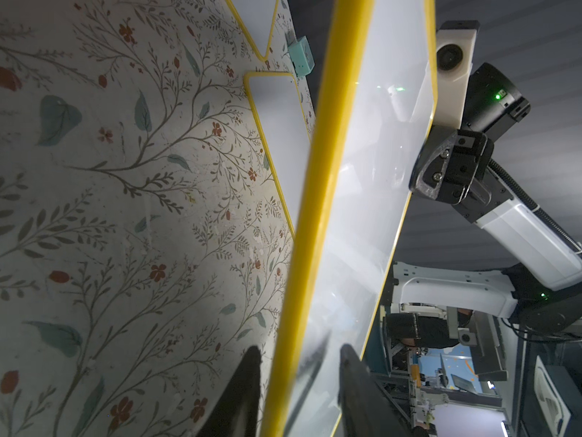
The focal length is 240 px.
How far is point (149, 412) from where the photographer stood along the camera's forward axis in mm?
183

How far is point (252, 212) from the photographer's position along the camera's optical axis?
0.333m

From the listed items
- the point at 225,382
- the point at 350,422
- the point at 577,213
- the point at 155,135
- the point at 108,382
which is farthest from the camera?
the point at 577,213

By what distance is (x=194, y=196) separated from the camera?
0.245 m

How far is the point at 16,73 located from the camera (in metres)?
0.141

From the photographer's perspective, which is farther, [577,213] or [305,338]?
[577,213]

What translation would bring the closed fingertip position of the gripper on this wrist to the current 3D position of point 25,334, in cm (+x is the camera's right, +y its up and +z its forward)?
(-14.2, -0.6, 3.7)

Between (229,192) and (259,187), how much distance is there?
69 millimetres

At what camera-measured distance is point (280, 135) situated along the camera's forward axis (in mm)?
438

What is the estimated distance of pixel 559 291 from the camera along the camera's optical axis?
0.344 m

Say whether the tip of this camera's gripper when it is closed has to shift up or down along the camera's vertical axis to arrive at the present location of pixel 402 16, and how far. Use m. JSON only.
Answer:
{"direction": "up", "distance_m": 0.116}

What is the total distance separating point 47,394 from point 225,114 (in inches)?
10.71

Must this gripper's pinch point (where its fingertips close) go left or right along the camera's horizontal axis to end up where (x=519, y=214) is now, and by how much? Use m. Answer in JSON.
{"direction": "right", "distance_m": 0.294}

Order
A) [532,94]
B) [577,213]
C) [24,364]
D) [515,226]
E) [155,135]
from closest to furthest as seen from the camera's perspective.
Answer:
[24,364] → [155,135] → [515,226] → [532,94] → [577,213]

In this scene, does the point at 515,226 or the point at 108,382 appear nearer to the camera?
the point at 108,382

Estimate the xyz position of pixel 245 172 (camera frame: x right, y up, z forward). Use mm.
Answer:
(-60, 57, 328)

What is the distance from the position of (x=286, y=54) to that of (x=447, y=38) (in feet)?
1.260

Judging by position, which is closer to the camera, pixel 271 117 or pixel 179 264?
pixel 179 264

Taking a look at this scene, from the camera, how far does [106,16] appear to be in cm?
18.8

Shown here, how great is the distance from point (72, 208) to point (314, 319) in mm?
168

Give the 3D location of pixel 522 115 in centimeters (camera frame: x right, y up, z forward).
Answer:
(24.9, 10.4, 25.5)

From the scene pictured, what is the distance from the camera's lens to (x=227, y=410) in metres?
0.065

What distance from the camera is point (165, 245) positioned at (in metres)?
0.211

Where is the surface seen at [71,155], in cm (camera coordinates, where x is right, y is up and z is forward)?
(-13.9, 3.7, 15.9)

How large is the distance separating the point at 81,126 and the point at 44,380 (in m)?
0.142

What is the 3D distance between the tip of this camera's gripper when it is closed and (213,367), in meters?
0.187

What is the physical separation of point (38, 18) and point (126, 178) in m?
0.097
